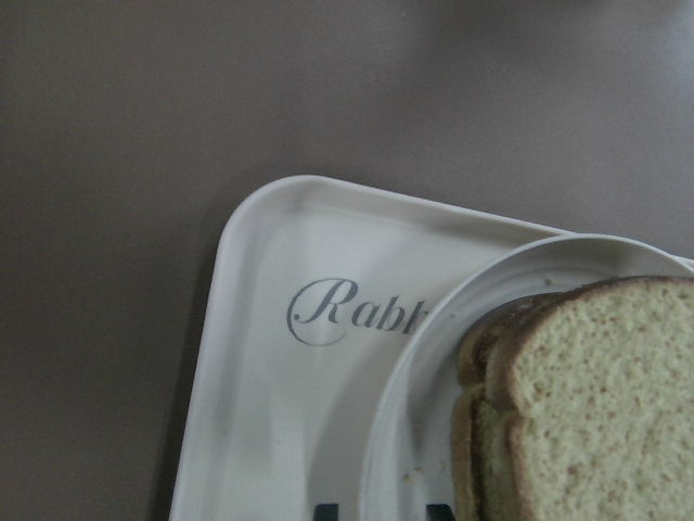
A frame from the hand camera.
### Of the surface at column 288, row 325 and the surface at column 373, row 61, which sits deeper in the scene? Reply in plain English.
Of the surface at column 288, row 325 and the surface at column 373, row 61, the one sitting further away is the surface at column 373, row 61.

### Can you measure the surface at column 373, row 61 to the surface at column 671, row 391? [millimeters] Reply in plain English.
A straight line from the surface at column 373, row 61 to the surface at column 671, row 391 would be 168 millimetres long.

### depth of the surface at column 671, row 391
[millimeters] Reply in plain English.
The range from the camera to the surface at column 671, row 391 is 156 millimetres.

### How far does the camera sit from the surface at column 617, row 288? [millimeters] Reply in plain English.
From where the picture was taken, the surface at column 617, row 288 is about 162 millimetres away.

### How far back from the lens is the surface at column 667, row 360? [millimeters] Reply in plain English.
The camera's distance to the surface at column 667, row 360 comes out to 158 millimetres.

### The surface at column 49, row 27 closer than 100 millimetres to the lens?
No

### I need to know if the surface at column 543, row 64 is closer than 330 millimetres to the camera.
Yes

